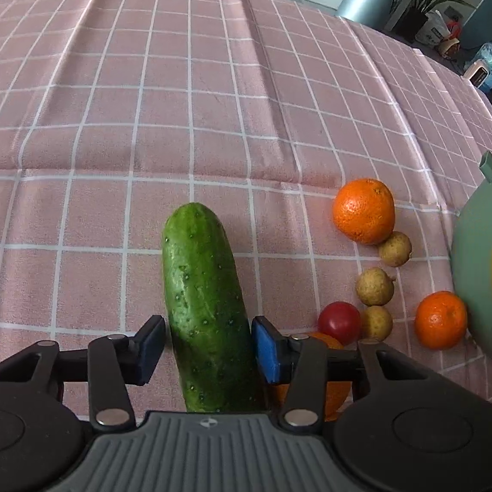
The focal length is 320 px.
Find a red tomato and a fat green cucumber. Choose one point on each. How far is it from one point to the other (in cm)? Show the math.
Red tomato: pixel (340, 328), depth ≈ 16.2 cm
Fat green cucumber: pixel (206, 305), depth ≈ 13.5 cm
Offset in the image plane ≈ 7.6 cm
Depth offset = 16.2 − 13.5 = 2.7 cm
Straight-line distance = √(offset in the image plane² + depth offset²) = √(7.6² + 2.7²) = 8.1 cm
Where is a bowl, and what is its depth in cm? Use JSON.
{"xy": [477, 262], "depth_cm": 17.4}
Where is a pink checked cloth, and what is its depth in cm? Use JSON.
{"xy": [77, 133], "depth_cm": 19.6}
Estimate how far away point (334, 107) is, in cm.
26.3
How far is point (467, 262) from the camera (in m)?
0.187
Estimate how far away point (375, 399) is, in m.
0.061
